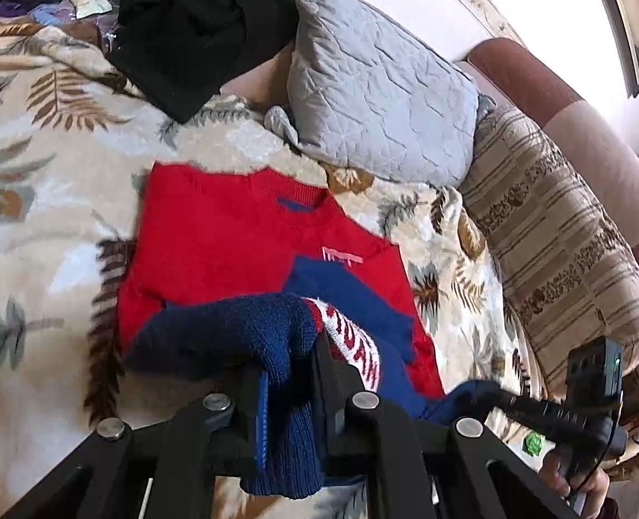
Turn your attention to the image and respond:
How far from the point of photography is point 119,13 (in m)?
0.41

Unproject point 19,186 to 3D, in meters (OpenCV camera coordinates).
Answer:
(-0.302, -0.072, 0.239)

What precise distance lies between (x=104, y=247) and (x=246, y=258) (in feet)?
0.48

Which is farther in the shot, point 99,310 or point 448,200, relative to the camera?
point 448,200

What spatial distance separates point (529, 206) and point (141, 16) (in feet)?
3.08

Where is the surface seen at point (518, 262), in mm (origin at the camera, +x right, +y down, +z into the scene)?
(518, 11, 774)

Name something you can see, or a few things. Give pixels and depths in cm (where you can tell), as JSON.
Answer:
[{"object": "grey quilted pillow", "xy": [379, 94], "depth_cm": 60.5}, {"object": "striped cushion", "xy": [558, 247], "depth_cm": 67.4}, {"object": "maroon headboard", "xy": [619, 175]}, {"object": "red-and-white patterned band", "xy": [354, 343]}]

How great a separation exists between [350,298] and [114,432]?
351 millimetres

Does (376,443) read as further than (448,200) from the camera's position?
No

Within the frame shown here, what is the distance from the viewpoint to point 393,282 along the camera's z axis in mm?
508

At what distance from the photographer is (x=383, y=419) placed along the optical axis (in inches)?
2.94

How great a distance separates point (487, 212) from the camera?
0.85 meters

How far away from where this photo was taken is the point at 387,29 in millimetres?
573

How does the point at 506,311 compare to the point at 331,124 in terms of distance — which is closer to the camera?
the point at 331,124

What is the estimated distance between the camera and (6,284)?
0.631ft

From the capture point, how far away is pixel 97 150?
32.7 cm

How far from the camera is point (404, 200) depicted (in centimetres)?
68.5

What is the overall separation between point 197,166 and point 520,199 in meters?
0.77
